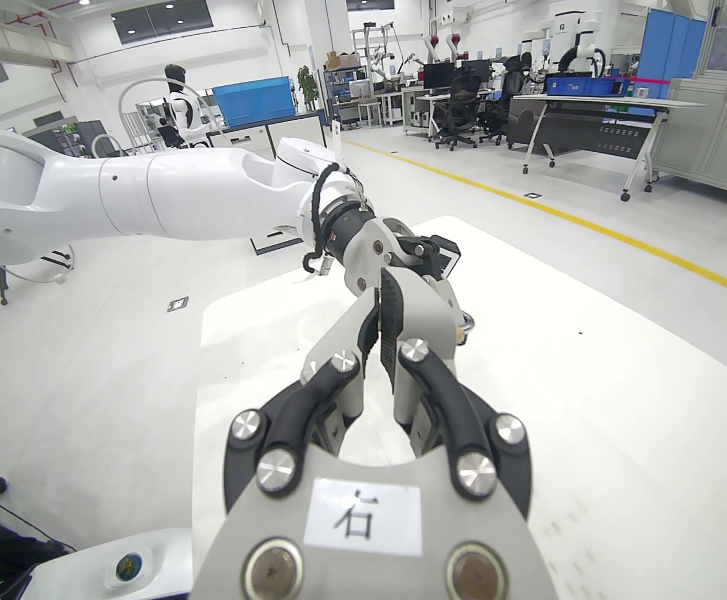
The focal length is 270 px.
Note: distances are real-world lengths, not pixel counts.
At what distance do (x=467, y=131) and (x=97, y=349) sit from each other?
16.550 ft

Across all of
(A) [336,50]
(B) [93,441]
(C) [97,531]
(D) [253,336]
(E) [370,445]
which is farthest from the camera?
(A) [336,50]

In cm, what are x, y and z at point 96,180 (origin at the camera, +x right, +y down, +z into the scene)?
(-28.2, -11.2, 25.6)

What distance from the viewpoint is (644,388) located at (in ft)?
0.907

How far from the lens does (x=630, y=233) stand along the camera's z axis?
66.55 inches

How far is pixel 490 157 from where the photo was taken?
340.6 cm

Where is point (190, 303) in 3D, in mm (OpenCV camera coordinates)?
(-1216, 106, 1818)

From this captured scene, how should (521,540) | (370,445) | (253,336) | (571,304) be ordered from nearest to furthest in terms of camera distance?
(521,540) < (370,445) < (571,304) < (253,336)

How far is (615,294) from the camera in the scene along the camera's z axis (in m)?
1.317

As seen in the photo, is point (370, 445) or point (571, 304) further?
point (571, 304)

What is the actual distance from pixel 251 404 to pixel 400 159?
13.954ft

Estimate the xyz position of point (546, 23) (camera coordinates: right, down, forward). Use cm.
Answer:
(212.7, -314.3, 290.8)

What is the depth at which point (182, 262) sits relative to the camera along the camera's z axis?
2.331 meters

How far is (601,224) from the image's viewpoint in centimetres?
182.4

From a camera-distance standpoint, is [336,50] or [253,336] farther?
[336,50]

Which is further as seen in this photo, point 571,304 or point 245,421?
point 571,304

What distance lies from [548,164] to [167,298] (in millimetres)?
3864

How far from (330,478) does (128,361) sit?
6.514 feet

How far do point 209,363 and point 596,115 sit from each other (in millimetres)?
3209

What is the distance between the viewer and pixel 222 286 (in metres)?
1.944

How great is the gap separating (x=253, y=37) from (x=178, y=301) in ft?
20.760

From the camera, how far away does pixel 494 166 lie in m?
3.108

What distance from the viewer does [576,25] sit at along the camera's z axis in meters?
2.586
